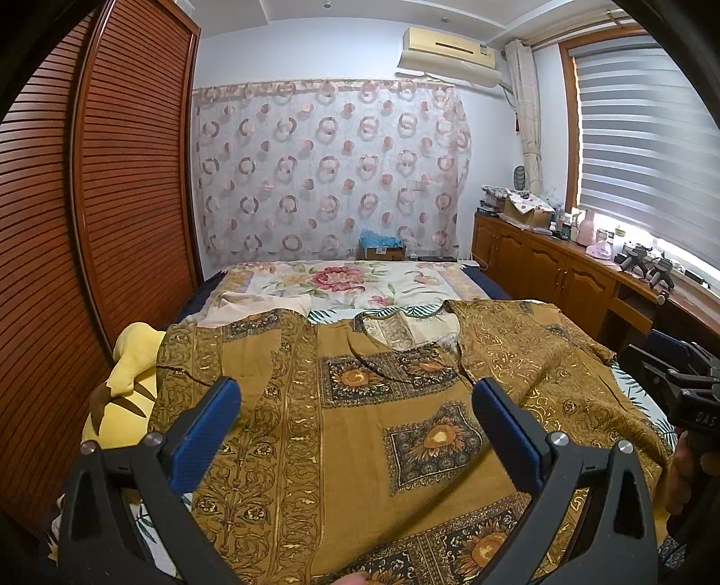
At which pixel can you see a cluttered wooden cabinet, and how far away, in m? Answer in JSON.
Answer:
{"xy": [563, 270], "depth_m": 1.272}

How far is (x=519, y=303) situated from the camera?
0.511 meters

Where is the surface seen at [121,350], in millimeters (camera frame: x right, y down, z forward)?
(-479, 105, 404)

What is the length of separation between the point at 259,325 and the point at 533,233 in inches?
71.37

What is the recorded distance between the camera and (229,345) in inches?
12.73

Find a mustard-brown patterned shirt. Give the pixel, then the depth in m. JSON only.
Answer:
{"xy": [360, 428], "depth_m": 0.264}

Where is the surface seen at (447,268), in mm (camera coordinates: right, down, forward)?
(531, -176, 1553)

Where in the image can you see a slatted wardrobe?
[90,225]

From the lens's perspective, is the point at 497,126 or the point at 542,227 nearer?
the point at 542,227

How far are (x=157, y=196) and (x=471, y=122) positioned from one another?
232.8 cm

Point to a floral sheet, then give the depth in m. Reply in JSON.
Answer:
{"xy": [342, 279], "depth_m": 1.358}

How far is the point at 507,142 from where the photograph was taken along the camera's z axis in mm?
1957

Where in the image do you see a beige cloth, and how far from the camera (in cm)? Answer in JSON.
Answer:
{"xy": [252, 306], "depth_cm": 41.9}

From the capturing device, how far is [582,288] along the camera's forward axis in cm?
111.9

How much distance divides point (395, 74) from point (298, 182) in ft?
3.980

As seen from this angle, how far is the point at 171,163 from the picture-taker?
891 millimetres

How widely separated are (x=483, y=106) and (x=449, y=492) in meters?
2.661

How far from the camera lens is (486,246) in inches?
84.21

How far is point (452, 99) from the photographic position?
175.2 cm

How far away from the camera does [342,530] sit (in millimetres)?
161

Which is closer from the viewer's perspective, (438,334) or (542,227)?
(438,334)

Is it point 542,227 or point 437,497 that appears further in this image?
point 542,227

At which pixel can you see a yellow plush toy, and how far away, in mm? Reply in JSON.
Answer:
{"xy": [126, 387], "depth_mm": 352}
